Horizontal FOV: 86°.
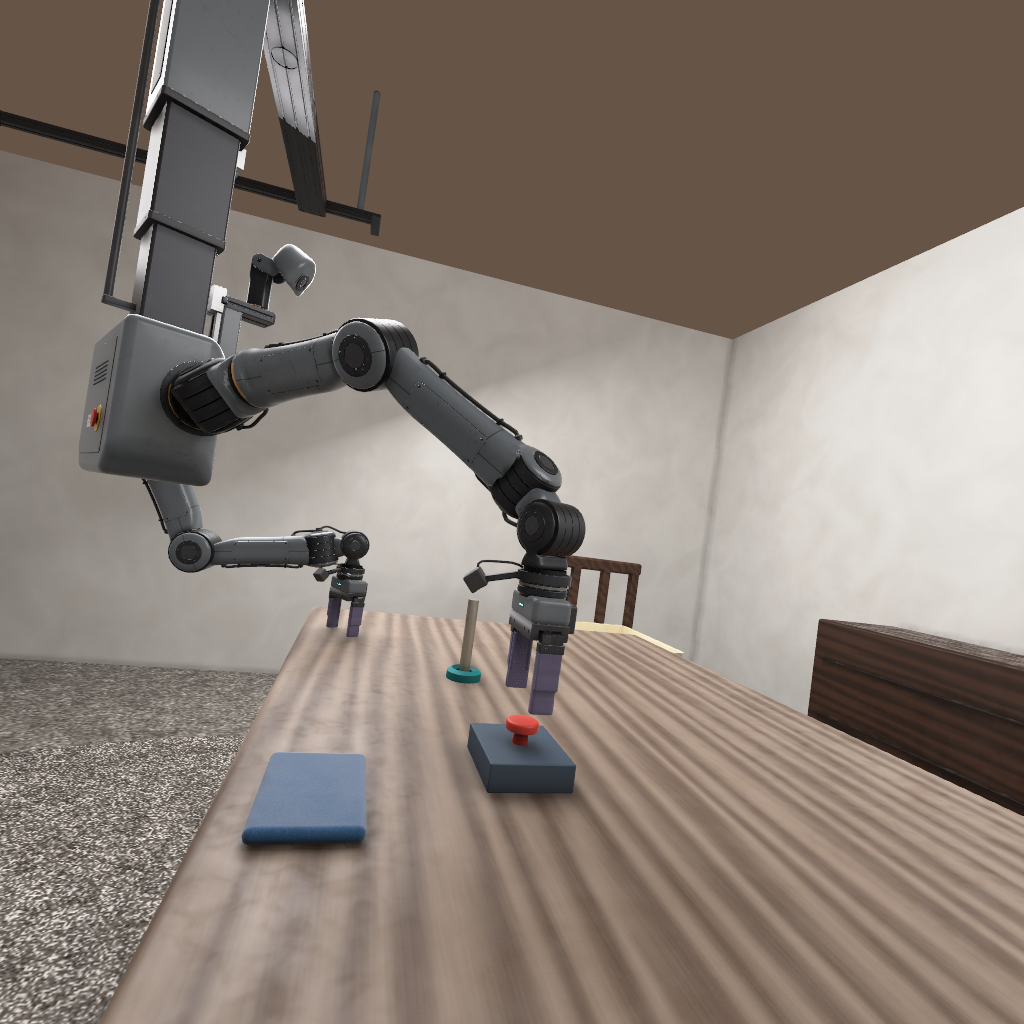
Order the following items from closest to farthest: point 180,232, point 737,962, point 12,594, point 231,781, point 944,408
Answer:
1. point 737,962
2. point 231,781
3. point 180,232
4. point 944,408
5. point 12,594

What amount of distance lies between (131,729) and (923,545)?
141.75 inches

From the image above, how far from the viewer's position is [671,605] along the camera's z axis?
4016 millimetres

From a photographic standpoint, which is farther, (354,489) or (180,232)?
(354,489)

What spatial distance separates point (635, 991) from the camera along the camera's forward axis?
1.277 feet

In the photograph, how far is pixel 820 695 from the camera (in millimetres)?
2393

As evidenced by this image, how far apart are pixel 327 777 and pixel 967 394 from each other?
9.809 feet

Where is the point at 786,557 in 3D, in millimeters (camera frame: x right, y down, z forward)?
(1662, 275, 3318)

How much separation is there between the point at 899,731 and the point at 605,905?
2124 millimetres

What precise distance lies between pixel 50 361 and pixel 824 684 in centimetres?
423.7

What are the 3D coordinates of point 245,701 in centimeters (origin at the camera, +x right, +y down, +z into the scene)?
(-136.7, 97.2, 281.1)

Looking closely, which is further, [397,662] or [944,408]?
[944,408]

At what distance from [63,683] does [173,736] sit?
90.1cm

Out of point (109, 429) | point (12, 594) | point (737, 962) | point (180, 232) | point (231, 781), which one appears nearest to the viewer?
point (737, 962)

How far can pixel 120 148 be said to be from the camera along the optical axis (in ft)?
7.649

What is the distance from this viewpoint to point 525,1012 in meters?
0.360

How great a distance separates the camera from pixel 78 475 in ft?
9.971

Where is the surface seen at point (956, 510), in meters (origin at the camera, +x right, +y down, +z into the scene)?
(1.952, -0.007, 2.406)

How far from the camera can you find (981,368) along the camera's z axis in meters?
2.388

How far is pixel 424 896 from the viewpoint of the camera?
45.7 cm

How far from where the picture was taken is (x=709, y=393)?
13.411 feet

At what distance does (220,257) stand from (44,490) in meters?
1.631

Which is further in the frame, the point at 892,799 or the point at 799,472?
the point at 799,472
